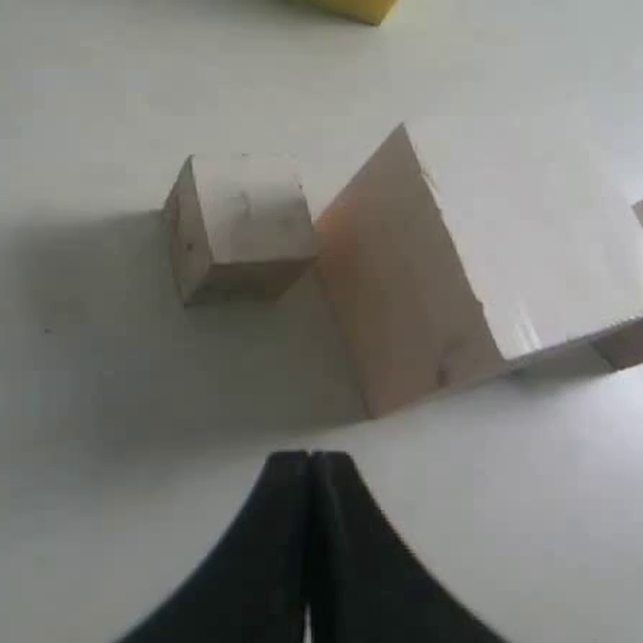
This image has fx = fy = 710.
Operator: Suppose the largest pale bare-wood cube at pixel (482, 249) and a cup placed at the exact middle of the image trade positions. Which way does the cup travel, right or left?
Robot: right
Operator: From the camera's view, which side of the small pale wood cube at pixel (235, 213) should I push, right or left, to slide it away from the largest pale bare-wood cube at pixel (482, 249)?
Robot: right
